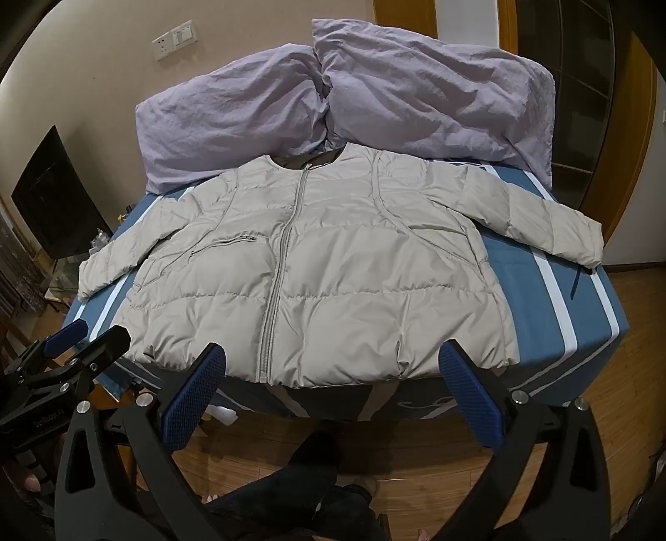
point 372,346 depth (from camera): 22.6cm
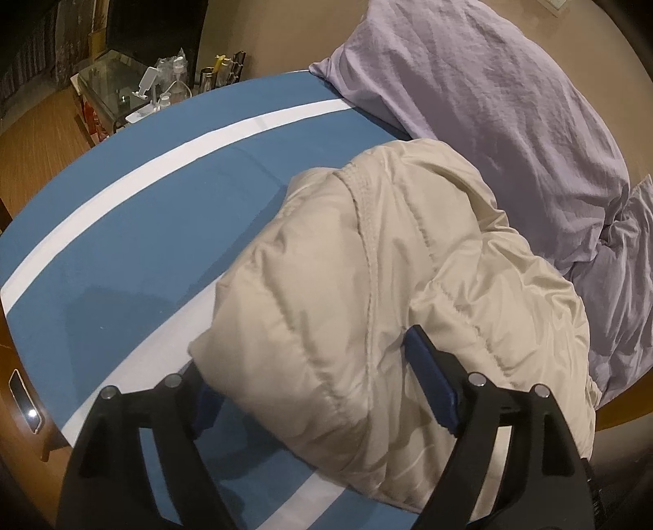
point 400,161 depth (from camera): 13.9cm
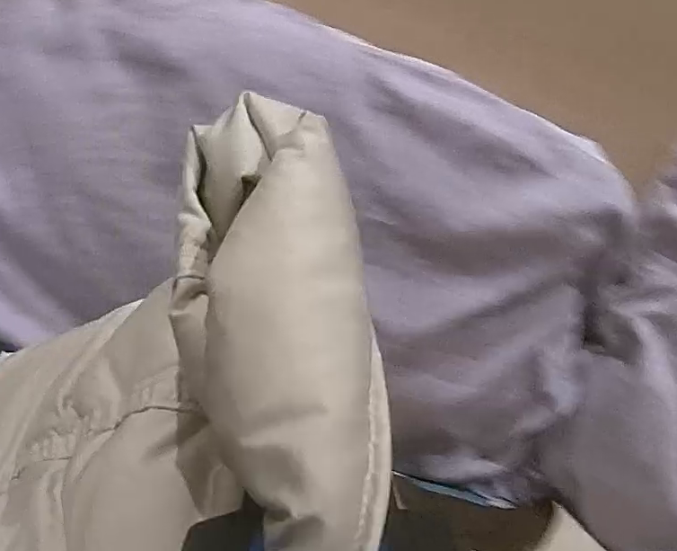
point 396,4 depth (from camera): 42.9cm
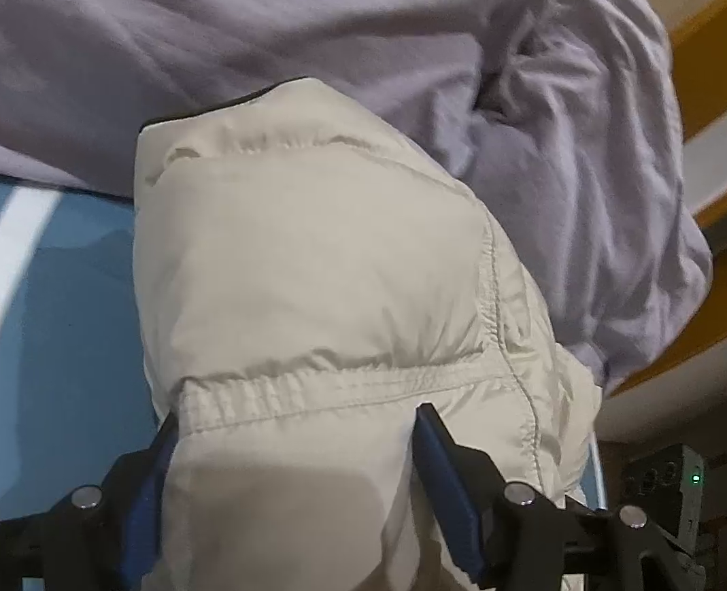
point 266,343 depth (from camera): 9.8cm
